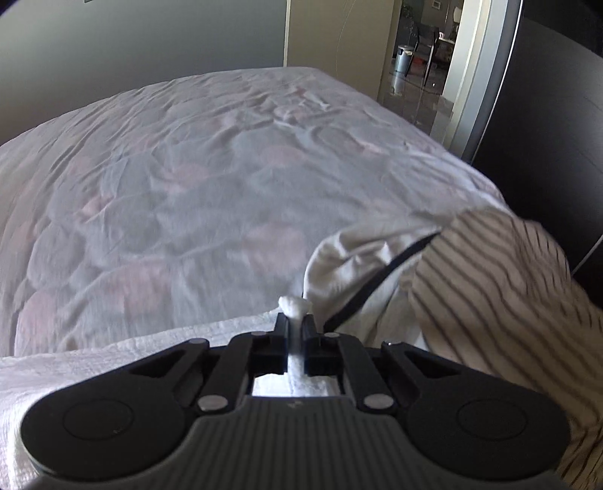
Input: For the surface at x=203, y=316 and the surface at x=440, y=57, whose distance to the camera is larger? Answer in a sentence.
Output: Measured from the camera, the farther of the surface at x=203, y=316 and the surface at x=440, y=57 is the surface at x=440, y=57.
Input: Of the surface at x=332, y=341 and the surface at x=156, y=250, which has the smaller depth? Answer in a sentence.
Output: Of the surface at x=332, y=341 and the surface at x=156, y=250, the one in front from the camera's view is the surface at x=332, y=341.
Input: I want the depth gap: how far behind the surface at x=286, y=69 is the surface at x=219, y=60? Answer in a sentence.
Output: The extra depth of the surface at x=219, y=60 over the surface at x=286, y=69 is 0.472 m.
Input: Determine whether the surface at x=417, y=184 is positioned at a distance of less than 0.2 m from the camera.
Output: No.
